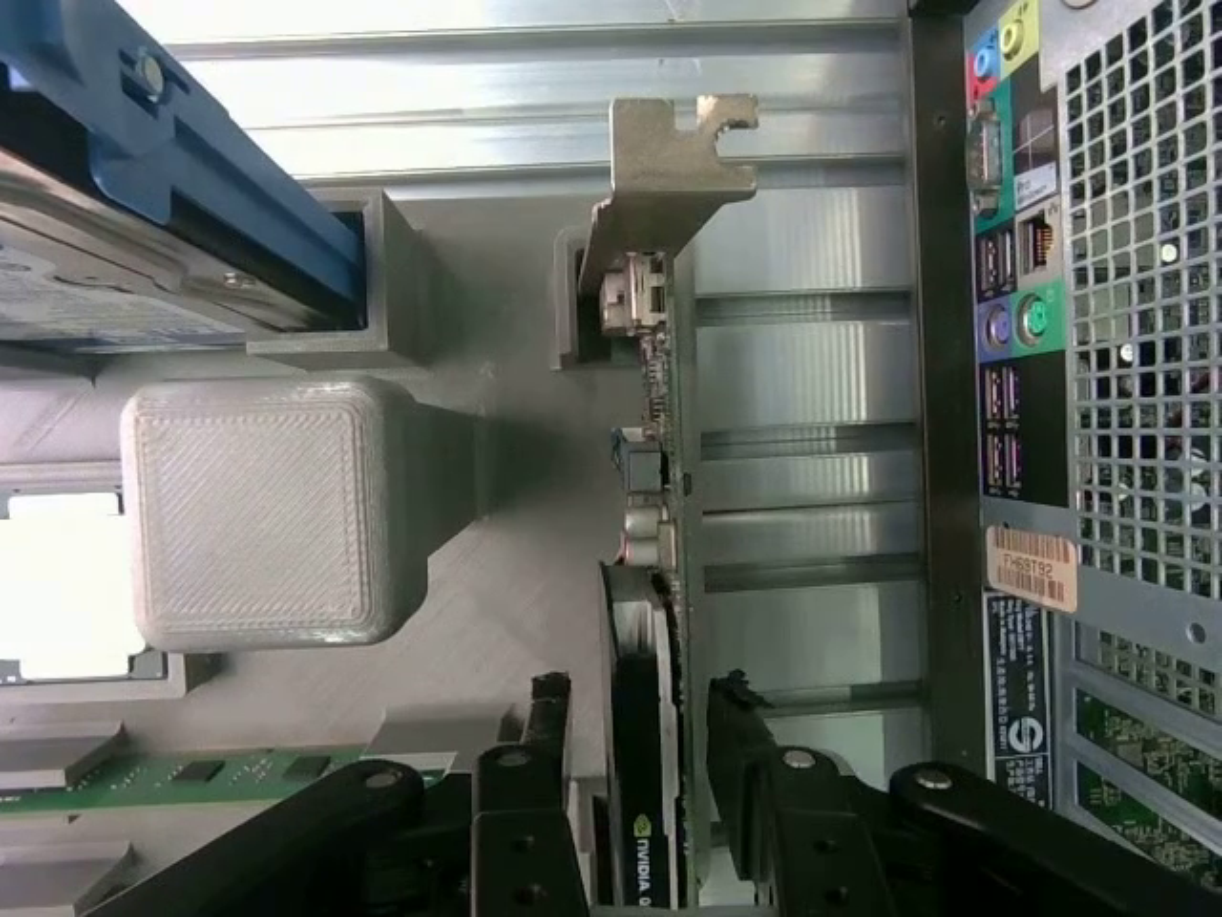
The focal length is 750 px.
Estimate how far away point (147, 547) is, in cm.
7.7
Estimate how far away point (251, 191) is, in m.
0.121
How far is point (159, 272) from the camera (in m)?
0.119
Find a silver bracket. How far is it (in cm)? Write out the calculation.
Position in the image: (673, 182)
Endpoints: (612, 194), (749, 198)
Apparent size = sqrt((749 - 612)**2 + (198 - 194)**2) = 137 px
Physical size ~ 1.8 cm
Distance = focal length * physical size / apparent size = 750 * 1.8 / 137 = 9.9 cm
